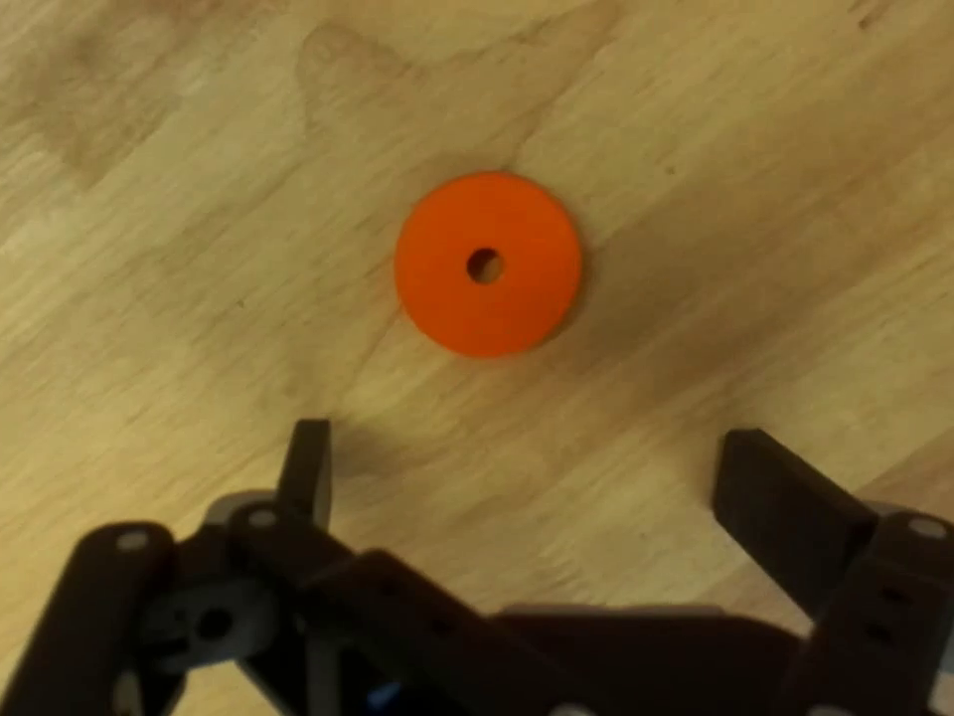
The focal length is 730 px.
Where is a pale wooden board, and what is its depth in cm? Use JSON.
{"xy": [85, 190], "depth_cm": 15.9}
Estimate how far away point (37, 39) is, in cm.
15.4
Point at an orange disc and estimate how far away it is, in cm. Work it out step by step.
Position in the image: (487, 262)
Edges: (395, 264), (580, 264)
Size in pixels = 580 − 395 = 185 px
Real size ≈ 3.8 cm
Distance = focal length × real size / size in pixels = 730 × 3.8 / 185 = 15.0 cm
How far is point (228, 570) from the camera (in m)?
0.111
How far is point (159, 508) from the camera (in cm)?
17.1
